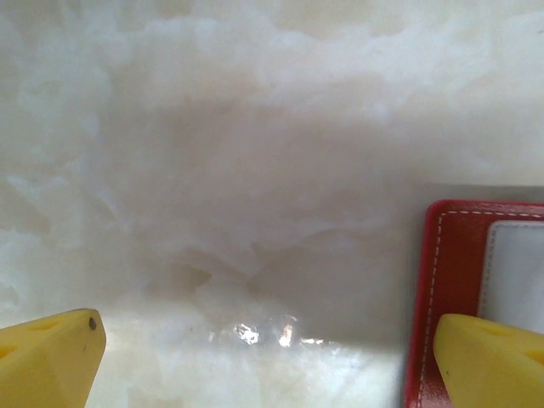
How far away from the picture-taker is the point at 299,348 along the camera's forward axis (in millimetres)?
107

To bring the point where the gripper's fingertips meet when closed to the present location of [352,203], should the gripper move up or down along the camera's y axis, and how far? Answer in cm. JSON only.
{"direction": "up", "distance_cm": 3.5}

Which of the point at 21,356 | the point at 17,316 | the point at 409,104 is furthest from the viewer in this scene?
the point at 17,316

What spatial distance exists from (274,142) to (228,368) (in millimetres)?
75

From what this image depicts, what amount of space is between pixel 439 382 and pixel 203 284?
0.257 ft

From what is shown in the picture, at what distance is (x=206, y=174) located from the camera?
0.332 feet

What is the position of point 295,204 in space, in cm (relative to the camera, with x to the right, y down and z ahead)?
(0.9, -0.1, 10.0)

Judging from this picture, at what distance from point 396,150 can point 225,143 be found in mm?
49

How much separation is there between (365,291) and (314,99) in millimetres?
59

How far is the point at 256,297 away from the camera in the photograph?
4.16 inches

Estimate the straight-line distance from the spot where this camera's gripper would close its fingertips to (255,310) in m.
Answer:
0.013

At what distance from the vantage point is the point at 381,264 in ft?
0.328

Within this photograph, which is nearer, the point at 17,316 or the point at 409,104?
the point at 409,104

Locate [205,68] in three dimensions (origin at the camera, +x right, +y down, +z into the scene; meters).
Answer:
(-0.018, -0.040, 0.096)

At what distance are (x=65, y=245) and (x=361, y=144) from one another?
0.327 ft

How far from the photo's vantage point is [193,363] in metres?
0.112

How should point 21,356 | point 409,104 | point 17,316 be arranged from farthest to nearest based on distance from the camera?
point 17,316
point 409,104
point 21,356

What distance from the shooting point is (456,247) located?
9.4 cm

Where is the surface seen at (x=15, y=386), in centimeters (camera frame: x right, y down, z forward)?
(-4.8, 3.4, 6.4)

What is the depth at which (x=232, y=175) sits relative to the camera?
0.100 meters

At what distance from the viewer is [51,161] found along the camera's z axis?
0.347 feet

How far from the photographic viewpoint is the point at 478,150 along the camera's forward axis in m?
0.092

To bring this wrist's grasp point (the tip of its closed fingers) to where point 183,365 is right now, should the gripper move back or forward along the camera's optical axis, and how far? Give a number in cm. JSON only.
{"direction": "forward", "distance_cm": 1.8}

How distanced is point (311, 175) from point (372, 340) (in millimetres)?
55

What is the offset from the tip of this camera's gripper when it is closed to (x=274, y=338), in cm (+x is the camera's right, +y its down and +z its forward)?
(0.2, 0.8, 1.3)

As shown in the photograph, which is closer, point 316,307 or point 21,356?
point 21,356

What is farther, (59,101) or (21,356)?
(59,101)
